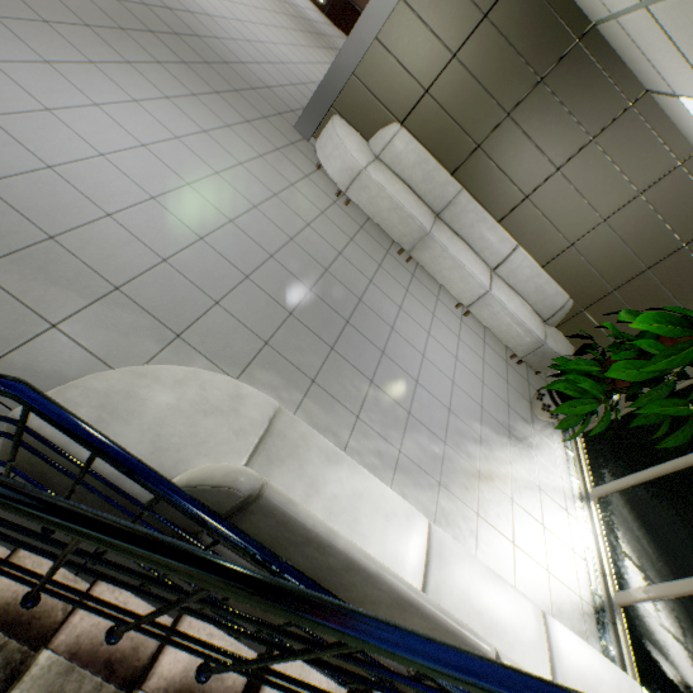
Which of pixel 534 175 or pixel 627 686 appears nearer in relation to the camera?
pixel 627 686

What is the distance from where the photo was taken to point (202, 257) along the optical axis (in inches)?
135

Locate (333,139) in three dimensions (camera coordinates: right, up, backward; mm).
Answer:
(-165, 2785, -5487)

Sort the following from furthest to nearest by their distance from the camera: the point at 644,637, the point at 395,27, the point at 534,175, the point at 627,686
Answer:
1. the point at 534,175
2. the point at 395,27
3. the point at 644,637
4. the point at 627,686

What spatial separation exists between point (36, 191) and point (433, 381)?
3.87 metres

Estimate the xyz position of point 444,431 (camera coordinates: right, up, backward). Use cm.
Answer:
(101, -88, -417)

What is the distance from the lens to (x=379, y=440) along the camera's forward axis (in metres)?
3.51

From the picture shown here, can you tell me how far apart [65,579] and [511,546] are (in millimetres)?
3603

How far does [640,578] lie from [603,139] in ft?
17.2

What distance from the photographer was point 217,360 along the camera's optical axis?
2950 mm

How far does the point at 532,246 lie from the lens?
6.11 metres

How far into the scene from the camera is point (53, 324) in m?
2.39

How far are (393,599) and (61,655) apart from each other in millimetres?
1100

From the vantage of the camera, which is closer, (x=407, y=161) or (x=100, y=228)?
(x=100, y=228)

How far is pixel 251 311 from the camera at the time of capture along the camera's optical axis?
344cm

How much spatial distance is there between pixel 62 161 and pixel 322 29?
11.1 m

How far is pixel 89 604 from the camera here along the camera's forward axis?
130 centimetres

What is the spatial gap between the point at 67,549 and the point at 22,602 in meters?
0.73

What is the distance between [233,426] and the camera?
200 cm

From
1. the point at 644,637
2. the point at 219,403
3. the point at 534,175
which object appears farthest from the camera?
the point at 534,175

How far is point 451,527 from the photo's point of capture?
3.45 meters

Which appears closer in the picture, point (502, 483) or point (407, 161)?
point (502, 483)

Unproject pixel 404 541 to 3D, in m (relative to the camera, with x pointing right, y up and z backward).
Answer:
(0.33, -1.09, -2.25)
